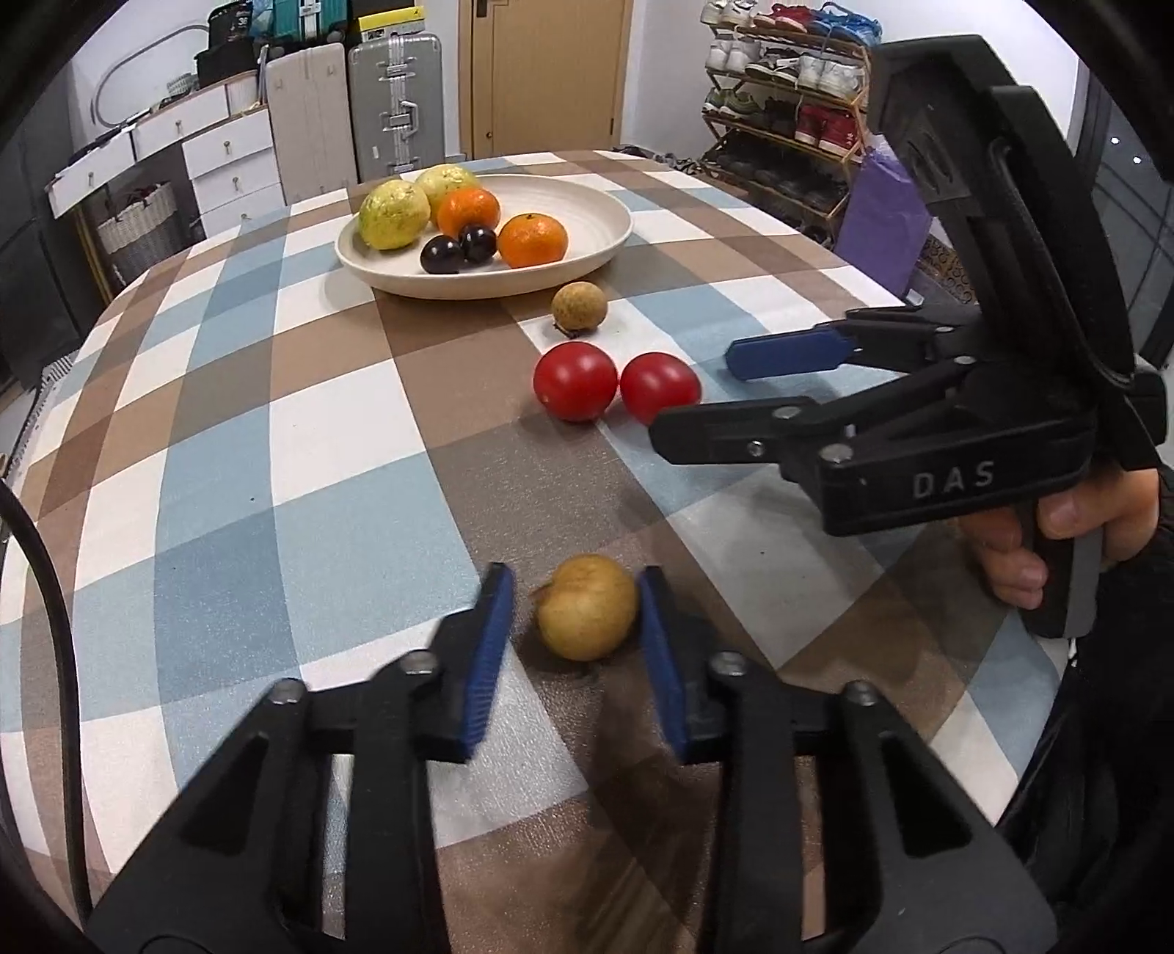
Can the camera see the near-edge longan right now? (Y/N)
Answer:
Y
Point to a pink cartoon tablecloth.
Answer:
I can't answer that: there isn't a pink cartoon tablecloth in the photo.
Point to a plate, then give the depth in cm.
Answer:
(587, 213), 30.7 cm
